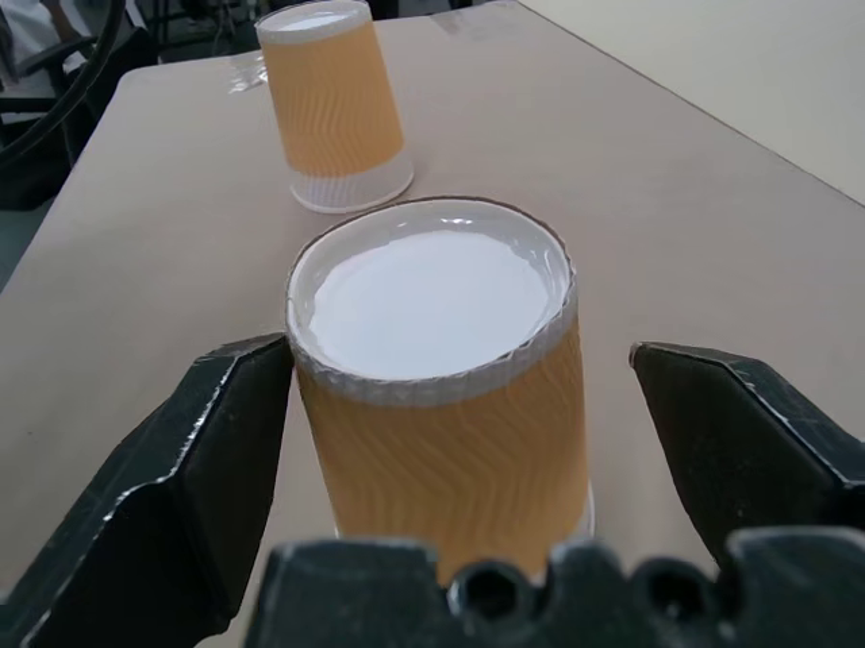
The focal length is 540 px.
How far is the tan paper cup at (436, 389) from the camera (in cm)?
9.5
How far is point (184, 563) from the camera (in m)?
0.062
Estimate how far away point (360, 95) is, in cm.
25.2
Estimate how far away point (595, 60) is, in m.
0.400
